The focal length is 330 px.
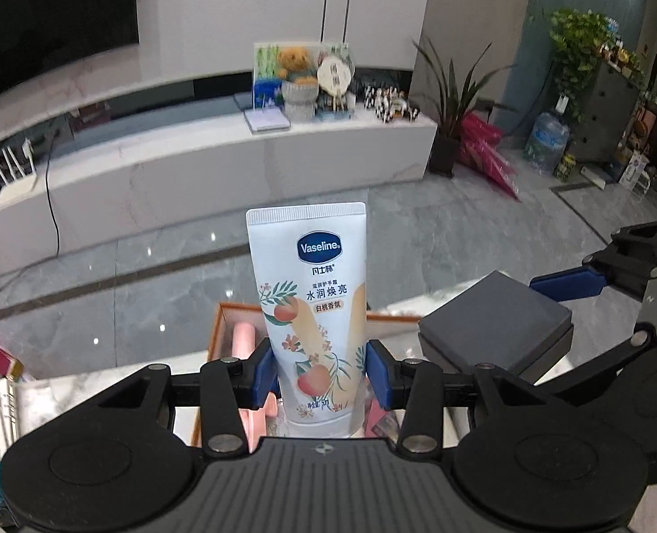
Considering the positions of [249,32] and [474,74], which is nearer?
[249,32]

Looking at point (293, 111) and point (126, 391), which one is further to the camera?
point (293, 111)

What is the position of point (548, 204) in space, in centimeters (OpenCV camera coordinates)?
(127.1, -35.9, 158.9)

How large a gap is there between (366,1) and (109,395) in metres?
1.481

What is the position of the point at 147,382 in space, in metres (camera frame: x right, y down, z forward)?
(-0.056, 0.036, 0.087)

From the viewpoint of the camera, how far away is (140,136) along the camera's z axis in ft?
3.473

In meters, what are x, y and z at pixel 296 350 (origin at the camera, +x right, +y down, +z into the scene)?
(-0.013, 0.034, 0.131)

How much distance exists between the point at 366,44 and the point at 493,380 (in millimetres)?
1477

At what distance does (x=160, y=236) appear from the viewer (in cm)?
112.9

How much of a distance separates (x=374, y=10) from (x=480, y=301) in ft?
4.600

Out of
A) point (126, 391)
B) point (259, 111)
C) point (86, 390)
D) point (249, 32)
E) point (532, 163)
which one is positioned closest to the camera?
point (126, 391)

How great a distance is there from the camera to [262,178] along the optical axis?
1206mm

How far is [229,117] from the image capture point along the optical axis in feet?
3.894

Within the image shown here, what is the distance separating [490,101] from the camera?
1.651 meters

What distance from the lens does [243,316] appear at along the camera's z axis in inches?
14.37

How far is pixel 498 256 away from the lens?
123.3cm

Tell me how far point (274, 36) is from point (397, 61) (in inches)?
23.15

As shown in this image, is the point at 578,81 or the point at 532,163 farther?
the point at 532,163

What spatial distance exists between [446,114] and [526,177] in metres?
0.792

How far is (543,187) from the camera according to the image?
172.3 centimetres

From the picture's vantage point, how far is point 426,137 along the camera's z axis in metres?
1.372

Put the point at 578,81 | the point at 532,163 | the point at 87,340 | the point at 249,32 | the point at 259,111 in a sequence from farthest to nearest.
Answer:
the point at 532,163 > the point at 578,81 > the point at 259,111 > the point at 249,32 > the point at 87,340

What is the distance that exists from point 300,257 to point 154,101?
1326 millimetres
